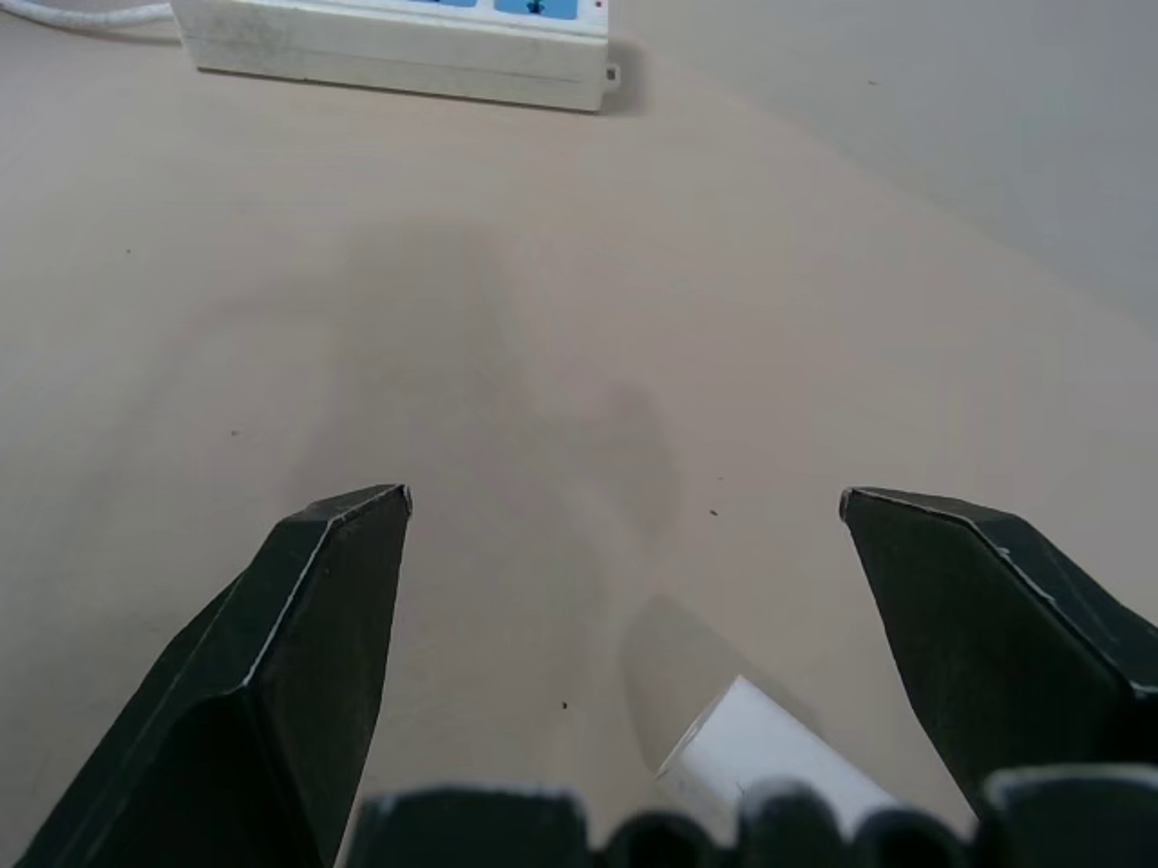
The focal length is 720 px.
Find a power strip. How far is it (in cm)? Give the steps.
Location: (536, 53)
Opposite edges: (190, 55), (607, 55)
Apparent size = 607 - 190 = 417 px
True size ~ 16.4 cm
Distance = focal length * true size / apparent size = 720 * 16.4 / 417 = 28.3 cm
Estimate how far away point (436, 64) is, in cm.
28.3
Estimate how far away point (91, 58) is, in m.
0.29
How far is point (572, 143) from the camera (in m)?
0.30
